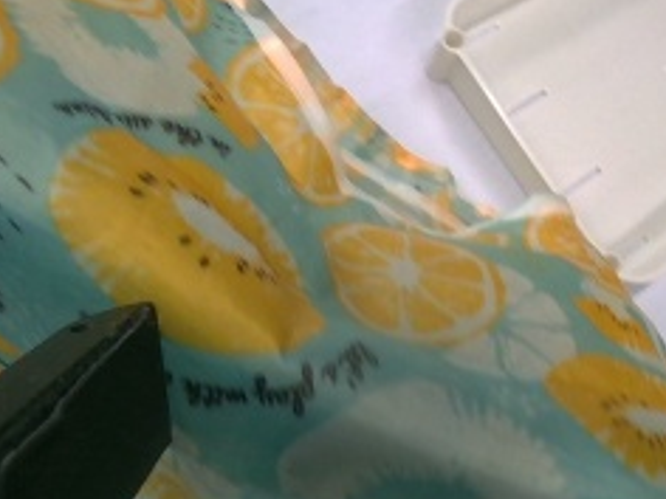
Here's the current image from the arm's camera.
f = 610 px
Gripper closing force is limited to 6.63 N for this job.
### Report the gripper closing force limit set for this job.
The gripper closing force is limited to 6.63 N.

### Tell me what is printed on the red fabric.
The fabric is actually teal rather than red, and it is printed with fruit slices and black lettering.

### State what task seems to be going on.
The gripper seems to be moving in to handle the patterned material, though the exact goal isn't clear.

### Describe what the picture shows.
A close view shows fruit-patterned material with a gathered edge on a pale surface, beside a white plastic item with a raised rim, with a dark gripper part at the lower left.

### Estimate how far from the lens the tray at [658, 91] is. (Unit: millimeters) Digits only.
414

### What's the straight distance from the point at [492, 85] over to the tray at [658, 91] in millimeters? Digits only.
125

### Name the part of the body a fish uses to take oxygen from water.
A fish uses its gills to take oxygen from water.

